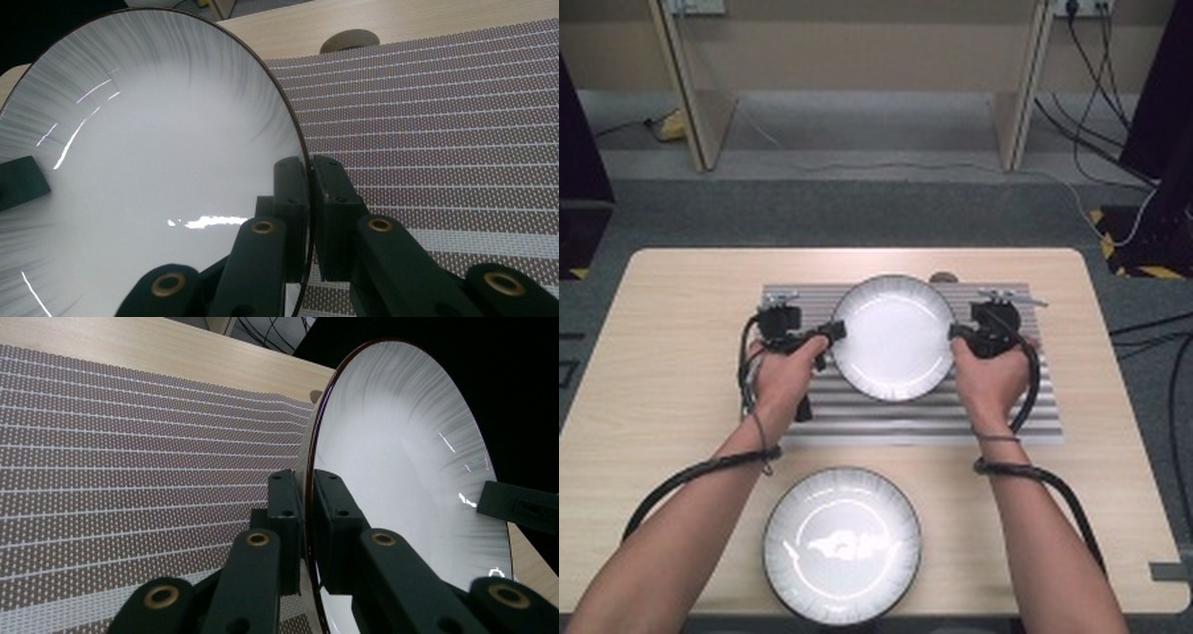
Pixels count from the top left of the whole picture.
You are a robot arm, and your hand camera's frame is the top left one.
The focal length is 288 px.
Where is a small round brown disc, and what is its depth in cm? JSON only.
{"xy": [347, 41], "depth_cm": 25.0}
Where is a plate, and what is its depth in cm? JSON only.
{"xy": [144, 164], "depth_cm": 16.6}
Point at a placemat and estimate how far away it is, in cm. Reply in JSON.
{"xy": [447, 132], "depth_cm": 17.8}
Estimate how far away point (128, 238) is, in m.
0.164
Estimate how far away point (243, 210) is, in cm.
14.1
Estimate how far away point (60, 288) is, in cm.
15.5
